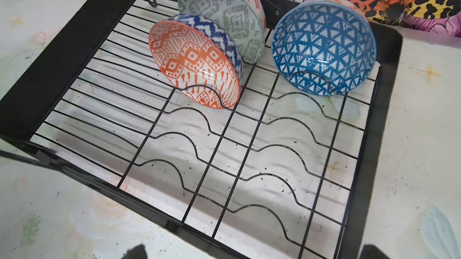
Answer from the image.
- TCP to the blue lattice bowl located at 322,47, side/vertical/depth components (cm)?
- right by 9.6 cm, up by 5.4 cm and forward by 24.7 cm
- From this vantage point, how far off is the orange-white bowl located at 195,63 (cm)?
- 29.6 cm
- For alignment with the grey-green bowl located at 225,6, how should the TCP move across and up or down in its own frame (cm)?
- left by 3.5 cm and up by 10.0 cm
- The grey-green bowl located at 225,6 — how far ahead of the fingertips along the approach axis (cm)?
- 28.1 cm
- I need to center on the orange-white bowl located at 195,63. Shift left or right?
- left
